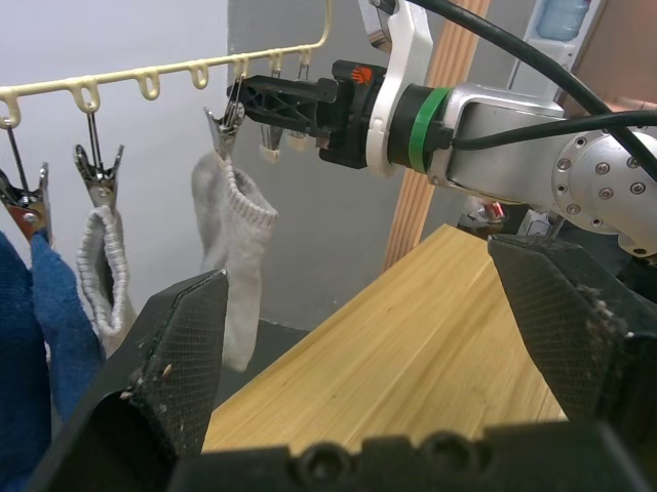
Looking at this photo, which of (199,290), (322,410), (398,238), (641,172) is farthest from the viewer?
(398,238)

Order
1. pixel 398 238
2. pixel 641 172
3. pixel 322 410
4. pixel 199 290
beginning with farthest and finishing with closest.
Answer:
pixel 398 238
pixel 322 410
pixel 641 172
pixel 199 290

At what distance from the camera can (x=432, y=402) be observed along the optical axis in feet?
1.276

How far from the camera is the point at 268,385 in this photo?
0.375 m

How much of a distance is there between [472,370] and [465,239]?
300mm

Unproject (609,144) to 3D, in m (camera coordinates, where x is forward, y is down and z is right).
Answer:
(0.174, -0.044, 0.122)

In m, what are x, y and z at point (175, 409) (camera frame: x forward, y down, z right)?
(0.068, 0.028, -0.026)

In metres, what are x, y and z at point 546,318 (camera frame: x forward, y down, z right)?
(0.080, 0.014, 0.043)

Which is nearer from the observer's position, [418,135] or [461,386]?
[418,135]

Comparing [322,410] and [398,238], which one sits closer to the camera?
[322,410]

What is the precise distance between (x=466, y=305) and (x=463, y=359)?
0.094 m

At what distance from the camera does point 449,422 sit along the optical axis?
0.372 m

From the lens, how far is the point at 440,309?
1.662 feet

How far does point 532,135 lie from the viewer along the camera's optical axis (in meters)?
0.176

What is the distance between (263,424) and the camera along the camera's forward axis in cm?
34.0

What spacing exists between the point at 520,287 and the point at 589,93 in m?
0.109

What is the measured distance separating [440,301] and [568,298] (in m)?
0.463

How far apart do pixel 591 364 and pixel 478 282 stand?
1.747ft

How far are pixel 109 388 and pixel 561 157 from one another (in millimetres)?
199

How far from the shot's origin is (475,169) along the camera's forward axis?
0.686 ft

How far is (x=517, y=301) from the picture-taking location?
0.094 meters

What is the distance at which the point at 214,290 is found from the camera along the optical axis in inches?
3.84
